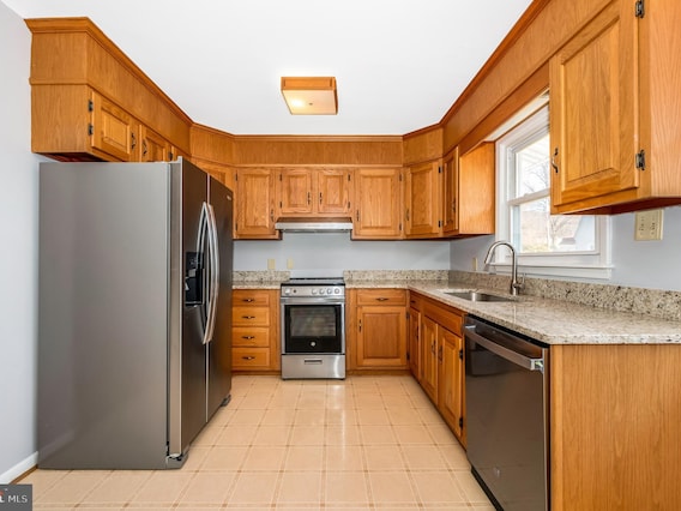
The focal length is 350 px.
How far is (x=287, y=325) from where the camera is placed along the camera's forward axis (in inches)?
131

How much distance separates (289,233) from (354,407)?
198cm

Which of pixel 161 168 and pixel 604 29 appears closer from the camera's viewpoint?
pixel 604 29

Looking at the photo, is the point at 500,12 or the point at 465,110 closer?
the point at 500,12

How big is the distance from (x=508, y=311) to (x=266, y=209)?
257 cm

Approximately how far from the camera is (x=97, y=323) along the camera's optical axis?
1.88m

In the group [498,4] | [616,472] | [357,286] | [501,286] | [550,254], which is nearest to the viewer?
[616,472]

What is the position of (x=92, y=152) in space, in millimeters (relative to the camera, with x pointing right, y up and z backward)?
(-1416, 586, -1969)

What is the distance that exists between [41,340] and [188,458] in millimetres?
1053

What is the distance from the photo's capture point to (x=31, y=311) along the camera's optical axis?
6.18 ft

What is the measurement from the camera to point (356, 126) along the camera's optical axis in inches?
131

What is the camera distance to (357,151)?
3.60 metres

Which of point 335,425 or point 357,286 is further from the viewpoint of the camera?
point 357,286

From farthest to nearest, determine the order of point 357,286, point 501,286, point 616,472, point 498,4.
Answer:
point 357,286 → point 501,286 → point 498,4 → point 616,472

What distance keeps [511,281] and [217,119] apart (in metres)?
2.78

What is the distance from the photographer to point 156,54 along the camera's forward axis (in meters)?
2.14

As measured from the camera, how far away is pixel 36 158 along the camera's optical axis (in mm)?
1925

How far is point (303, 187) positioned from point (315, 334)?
1.48 m

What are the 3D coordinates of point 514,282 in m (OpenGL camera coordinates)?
(1.15, -0.18, -2.34)

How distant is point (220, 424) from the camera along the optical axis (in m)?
2.43

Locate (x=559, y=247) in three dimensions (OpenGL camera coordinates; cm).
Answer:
(137, 5, -222)

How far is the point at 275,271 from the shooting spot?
3895 millimetres

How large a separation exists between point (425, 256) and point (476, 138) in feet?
5.33
